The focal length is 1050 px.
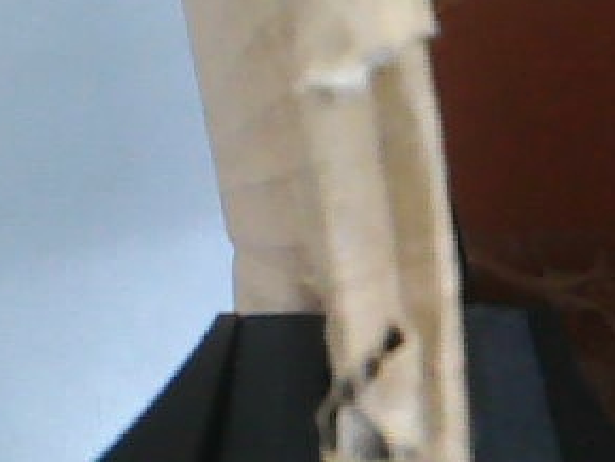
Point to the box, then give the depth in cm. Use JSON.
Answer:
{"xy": [307, 39], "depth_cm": 8.7}

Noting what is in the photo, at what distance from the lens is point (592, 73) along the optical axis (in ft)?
0.69

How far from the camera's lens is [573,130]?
22.5 cm

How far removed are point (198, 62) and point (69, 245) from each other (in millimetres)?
912

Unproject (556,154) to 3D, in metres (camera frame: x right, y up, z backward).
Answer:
(0.056, 0.017, -0.235)

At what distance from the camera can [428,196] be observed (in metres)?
0.09

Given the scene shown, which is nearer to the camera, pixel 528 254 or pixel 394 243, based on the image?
pixel 394 243

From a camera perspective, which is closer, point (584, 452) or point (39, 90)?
point (584, 452)

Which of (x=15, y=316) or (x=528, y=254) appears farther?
(x=15, y=316)

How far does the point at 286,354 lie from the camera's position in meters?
0.10

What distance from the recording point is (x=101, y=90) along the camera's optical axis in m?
1.10

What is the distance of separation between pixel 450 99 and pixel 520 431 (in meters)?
0.20

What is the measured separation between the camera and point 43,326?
1.09m

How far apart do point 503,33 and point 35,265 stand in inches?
35.62

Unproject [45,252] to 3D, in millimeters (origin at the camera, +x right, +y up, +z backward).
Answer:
(-262, -19, -1089)

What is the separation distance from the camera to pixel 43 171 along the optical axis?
1.09 metres

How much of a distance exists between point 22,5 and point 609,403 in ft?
3.14

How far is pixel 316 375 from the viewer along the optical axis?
0.310 feet
